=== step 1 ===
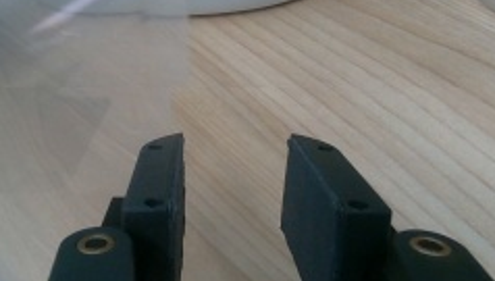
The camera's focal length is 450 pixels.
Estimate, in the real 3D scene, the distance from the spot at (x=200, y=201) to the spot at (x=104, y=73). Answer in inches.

About 3.0in.

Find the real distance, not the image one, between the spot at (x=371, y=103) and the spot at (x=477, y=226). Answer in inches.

My estimate is 2.1in.

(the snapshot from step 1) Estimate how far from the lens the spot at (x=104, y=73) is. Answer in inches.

Its depth is about 7.5in.

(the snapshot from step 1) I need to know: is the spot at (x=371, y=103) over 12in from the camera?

Nope

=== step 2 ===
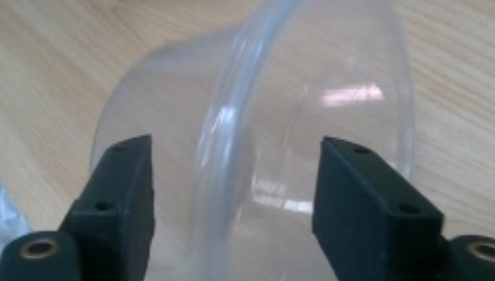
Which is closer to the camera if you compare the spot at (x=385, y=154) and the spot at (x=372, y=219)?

Going with the spot at (x=372, y=219).

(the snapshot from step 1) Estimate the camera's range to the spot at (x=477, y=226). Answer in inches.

5.6in.

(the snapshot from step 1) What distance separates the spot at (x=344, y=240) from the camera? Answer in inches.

Roughly 3.0in.

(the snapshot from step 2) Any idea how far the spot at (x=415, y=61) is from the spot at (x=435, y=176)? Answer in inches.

2.4in

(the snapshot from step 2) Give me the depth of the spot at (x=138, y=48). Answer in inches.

10.7in from the camera.

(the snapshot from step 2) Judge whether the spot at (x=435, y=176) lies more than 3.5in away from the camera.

Yep

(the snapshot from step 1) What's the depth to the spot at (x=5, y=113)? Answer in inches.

7.3in from the camera.

